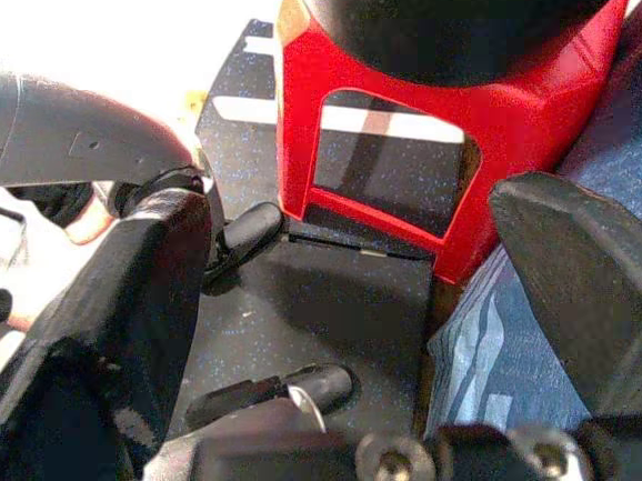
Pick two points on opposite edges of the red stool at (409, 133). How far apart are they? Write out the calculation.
True size ≈ 30.6 cm
Opposite edges: (278, 134), (578, 133)
Apparent size = sqrt((578 - 278)^2 + (134 - 133)^2) = 300 px
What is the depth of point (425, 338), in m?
0.673
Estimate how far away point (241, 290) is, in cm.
71.9
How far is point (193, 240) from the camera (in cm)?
8.7
